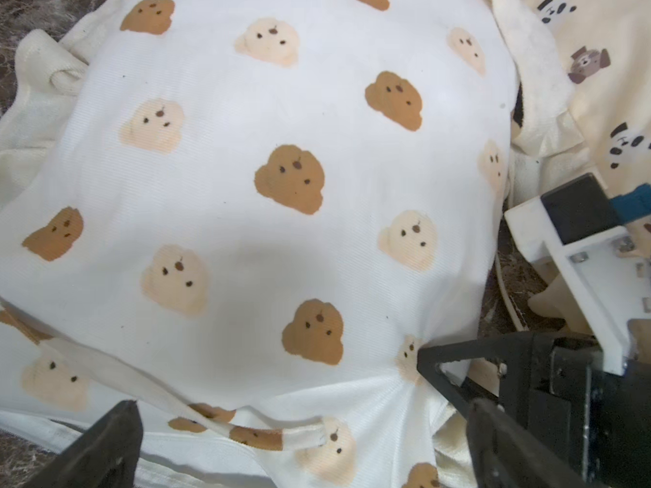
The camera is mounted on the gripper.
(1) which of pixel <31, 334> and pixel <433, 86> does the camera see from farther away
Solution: Pixel <433, 86>.
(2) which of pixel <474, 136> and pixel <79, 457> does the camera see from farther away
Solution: Pixel <474, 136>.
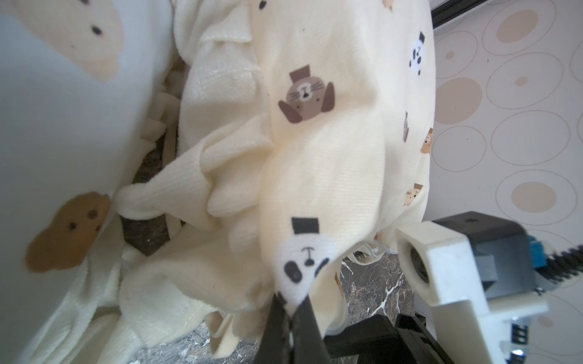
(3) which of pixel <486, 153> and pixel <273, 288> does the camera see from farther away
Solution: Pixel <486, 153>.
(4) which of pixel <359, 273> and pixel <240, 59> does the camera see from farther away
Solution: Pixel <359, 273>.
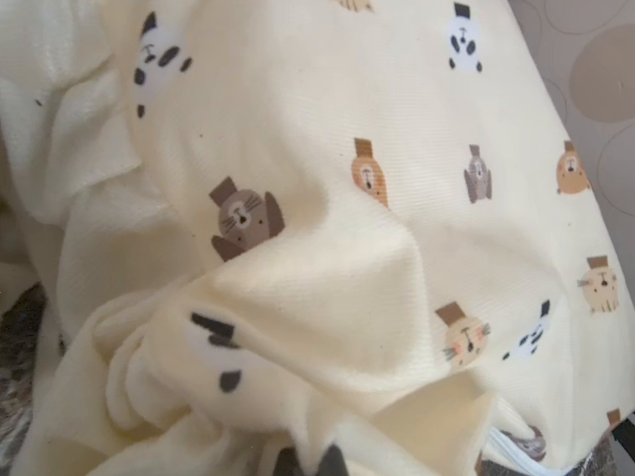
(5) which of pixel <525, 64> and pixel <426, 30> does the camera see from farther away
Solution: Pixel <525, 64>.
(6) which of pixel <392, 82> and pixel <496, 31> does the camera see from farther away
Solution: Pixel <496, 31>.
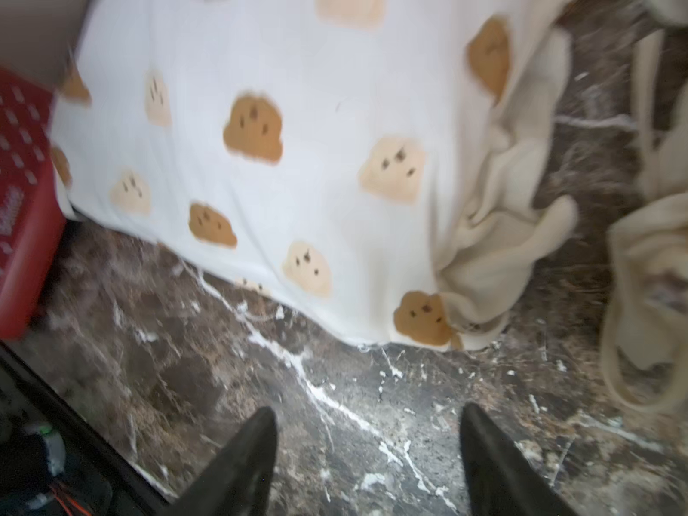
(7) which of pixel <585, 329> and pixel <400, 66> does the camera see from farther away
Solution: Pixel <585, 329>.
